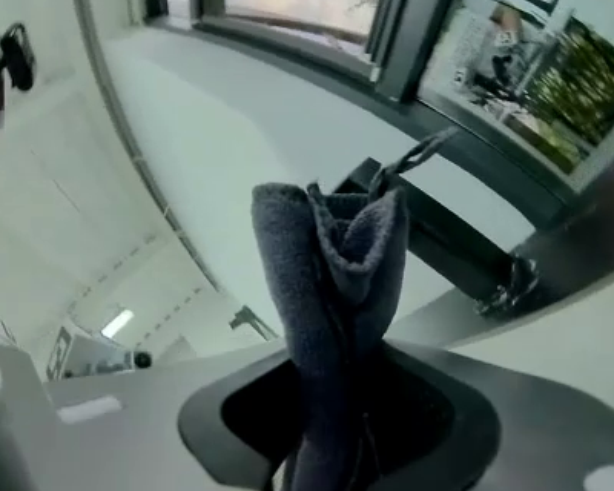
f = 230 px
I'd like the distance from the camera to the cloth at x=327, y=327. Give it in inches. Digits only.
3.2
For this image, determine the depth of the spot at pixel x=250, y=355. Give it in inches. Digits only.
3.5
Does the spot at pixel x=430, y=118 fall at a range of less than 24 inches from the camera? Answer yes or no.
Yes.
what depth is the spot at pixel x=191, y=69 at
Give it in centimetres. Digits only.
63.2
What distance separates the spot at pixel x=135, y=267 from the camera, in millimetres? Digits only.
2479
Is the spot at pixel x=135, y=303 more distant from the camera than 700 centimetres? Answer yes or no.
No.
